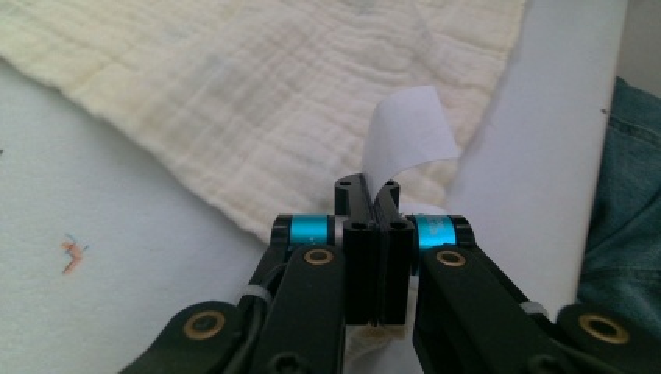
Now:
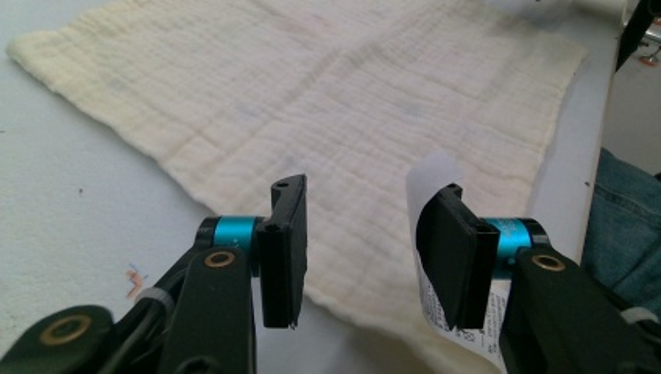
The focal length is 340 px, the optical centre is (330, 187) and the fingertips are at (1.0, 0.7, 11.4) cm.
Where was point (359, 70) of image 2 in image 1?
out of view
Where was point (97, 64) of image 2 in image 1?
out of view
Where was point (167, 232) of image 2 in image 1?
[110, 194]
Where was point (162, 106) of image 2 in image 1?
[70, 32]
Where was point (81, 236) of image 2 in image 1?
[4, 205]
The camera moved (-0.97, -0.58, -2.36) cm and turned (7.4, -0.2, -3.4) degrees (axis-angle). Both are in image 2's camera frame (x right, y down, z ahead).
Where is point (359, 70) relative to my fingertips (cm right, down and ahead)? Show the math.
Match in image 1: out of view, so can't triangulate
Depth: about 22.6 cm
Right of the camera = (x - centre x) * depth / focal length = (359 - 330) * 22.6 / 340 = 1.9 cm
Down from the camera = (y - centre y) * depth / focal length = (70 - 187) * 22.6 / 340 = -7.8 cm
Offset = (right, down, depth) - fingertips = (1.9, -7.8, 22.6) - (1.0, 0.7, 11.4) = (0.9, -8.5, 11.2) cm
Would closing now pinch that exact spot? no
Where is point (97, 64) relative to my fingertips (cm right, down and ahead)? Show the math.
Match in image 1: out of view, so can't triangulate
Depth: about 20.2 cm
Right of the camera: about -14.1 cm
Down from the camera: about -7.4 cm
Offset = (right, down, depth) - fingertips = (-14.1, -7.4, 20.2) - (1.0, 0.7, 11.4) = (-15.1, -8.1, 8.8) cm
Would closing now pinch that exact spot? no
